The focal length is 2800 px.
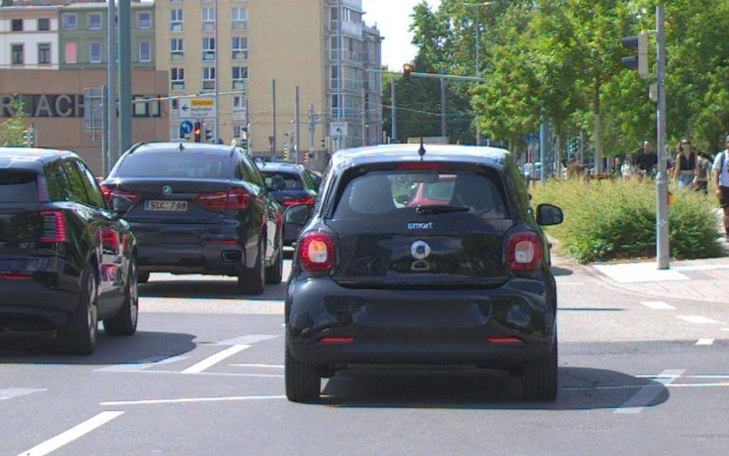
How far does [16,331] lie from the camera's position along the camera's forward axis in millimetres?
20039

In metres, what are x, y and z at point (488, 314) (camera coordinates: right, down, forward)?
(0.70, 0.48, 15.80)

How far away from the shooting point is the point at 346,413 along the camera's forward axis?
1613 cm

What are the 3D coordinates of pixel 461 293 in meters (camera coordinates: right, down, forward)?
(0.55, 0.37, 15.96)

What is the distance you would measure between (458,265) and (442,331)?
388 millimetres

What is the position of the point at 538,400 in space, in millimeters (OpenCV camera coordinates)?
(1048, 1024, 16824)

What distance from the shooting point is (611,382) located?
18.2 m

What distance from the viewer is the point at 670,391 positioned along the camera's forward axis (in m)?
17.3

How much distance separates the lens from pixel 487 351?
52.7ft

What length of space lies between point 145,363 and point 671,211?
71.3 feet

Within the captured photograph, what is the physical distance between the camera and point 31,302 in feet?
64.7

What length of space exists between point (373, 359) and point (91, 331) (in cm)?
436

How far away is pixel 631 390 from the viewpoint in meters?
17.4

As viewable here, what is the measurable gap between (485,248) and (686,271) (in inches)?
779

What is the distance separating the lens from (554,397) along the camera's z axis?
16.3 m

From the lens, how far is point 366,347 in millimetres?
16070

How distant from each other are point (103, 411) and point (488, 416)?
2.23 m
